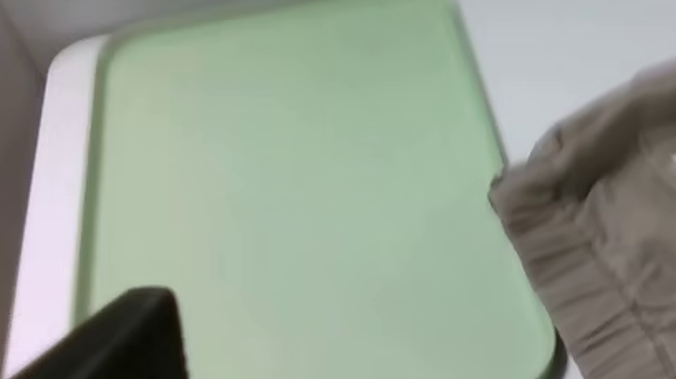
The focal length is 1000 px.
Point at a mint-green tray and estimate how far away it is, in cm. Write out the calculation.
Position in the image: (295, 158)
Edge pixels: (78, 284), (492, 174)
Apparent size = sqrt((492 - 78)^2 + (284 - 174)^2) = 428 px
Actual size: about 24.9 cm
Distance from the camera = focal length * actual size / apparent size = 1000 * 24.9 / 428 = 58.2 cm
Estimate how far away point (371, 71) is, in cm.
69.5
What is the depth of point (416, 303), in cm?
55.6
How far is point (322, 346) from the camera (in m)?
0.54
